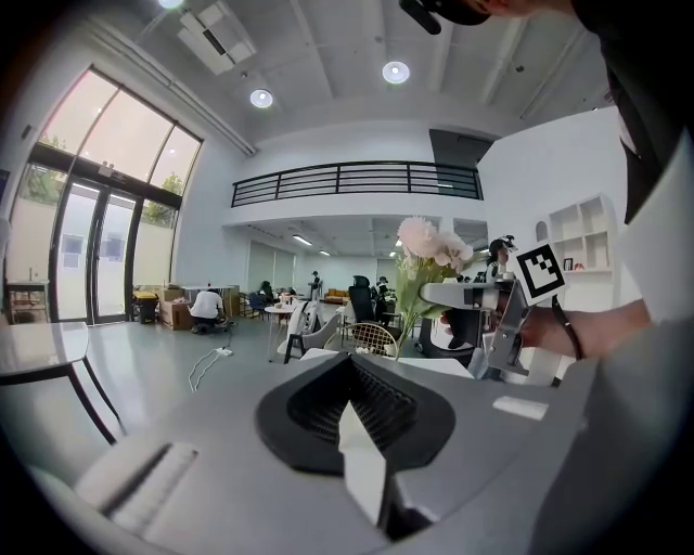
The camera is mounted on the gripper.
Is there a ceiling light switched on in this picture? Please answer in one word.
Yes
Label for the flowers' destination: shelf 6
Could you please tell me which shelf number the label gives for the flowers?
Shelf 6
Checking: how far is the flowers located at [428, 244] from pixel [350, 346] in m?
As the crow flies, the flowers located at [428, 244] to pixel [350, 346] is 2.6 meters.
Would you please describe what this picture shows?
A fisheye view from a gripper shows a bright, high-ceilinged room with an upper balcony, tall glass doors, tables and chairs, pale pink flowers, and a person's arm near a device bearing a black-and-white square marker.
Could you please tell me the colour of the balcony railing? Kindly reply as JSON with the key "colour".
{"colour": "black"}
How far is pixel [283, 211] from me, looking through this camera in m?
From the viewpoint of this photo, pixel [283, 211] is 3.4 meters away.
